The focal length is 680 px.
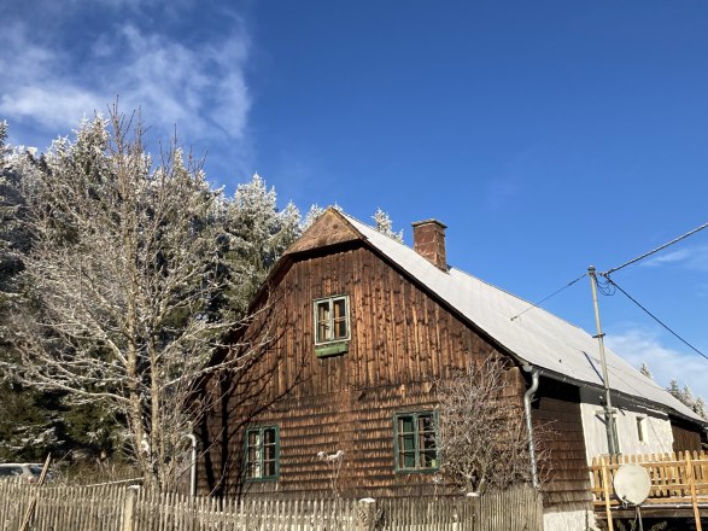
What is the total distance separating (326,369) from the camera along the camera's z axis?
1909 cm

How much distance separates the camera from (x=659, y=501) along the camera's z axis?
15.3m

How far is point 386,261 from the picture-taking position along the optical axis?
18.7 meters

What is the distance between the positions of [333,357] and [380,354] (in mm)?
1563

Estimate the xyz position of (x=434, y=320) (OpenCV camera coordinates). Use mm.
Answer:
(2095, 1421, 17477)

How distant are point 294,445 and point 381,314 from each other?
439 cm

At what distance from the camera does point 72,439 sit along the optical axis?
31.8 meters

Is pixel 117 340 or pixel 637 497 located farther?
pixel 117 340

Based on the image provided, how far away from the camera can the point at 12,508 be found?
43.7 ft

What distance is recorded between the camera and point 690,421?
28617mm

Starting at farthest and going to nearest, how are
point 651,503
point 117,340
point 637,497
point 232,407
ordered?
1. point 117,340
2. point 232,407
3. point 651,503
4. point 637,497

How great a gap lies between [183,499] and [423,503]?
13.1 feet

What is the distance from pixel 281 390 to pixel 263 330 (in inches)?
78.4

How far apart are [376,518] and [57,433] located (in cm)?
2546

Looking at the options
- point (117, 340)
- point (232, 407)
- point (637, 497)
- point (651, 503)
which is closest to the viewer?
point (637, 497)

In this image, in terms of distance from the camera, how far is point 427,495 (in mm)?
16183

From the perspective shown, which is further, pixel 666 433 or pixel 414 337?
pixel 666 433

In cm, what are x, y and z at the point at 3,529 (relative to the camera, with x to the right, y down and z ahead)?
(-661, 498, 1331)

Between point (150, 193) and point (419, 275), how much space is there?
7.85m

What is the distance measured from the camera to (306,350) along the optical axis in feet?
64.4

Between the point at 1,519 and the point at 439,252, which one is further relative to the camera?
the point at 439,252

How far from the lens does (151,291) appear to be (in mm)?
17696

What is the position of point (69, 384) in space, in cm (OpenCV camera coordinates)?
(-1270, 532, 3134)
